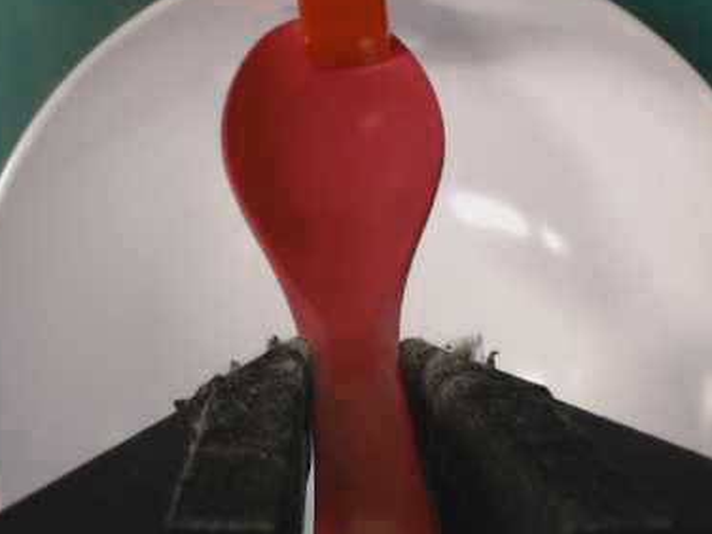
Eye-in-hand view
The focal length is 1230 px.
<question>Along the viewing direction, how far away is the spot at pixel (201, 152)? Reply in plain English.</question>
<answer>265 mm from the camera.</answer>
<question>Please give distance of the spot at pixel (201, 152) from the spot at pixel (48, 21). Reply in plain English.</question>
<answer>Straight line: 63 mm.</answer>
<question>How far back from the lens is the spot at pixel (146, 222)? Reply in plain English.</question>
<answer>About 266 mm.</answer>
<question>What's the difference between how far the spot at pixel (561, 182) is and how far the spot at pixel (201, 4) is from the camera? Reply in plain English.</question>
<answer>The spot at pixel (561, 182) is farther by 36 mm.</answer>
<question>Is the spot at pixel (542, 23) less than 170 mm from the camera? (Y/N)</question>
<answer>N.</answer>
<question>Judging from the image, how far is the spot at pixel (591, 186) from the spot at pixel (542, 23)? Reply in plain English.</question>
<answer>It's about 42 mm.</answer>
